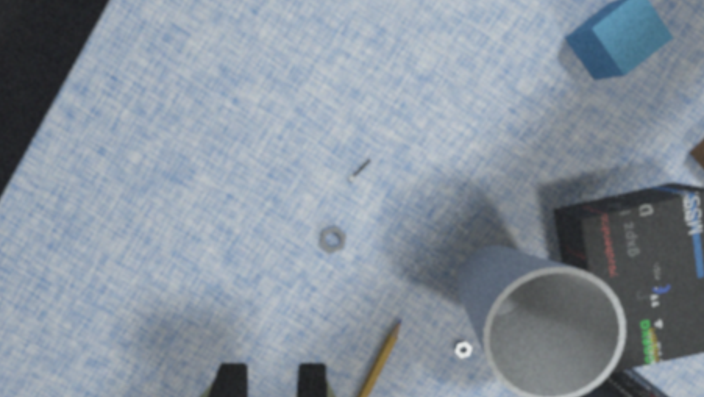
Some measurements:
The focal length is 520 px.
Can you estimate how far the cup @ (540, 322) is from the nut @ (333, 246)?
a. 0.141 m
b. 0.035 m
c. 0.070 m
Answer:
a.
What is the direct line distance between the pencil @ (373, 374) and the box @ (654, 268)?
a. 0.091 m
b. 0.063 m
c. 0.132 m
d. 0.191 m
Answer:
d.
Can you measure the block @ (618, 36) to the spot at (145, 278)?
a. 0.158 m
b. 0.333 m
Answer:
b.
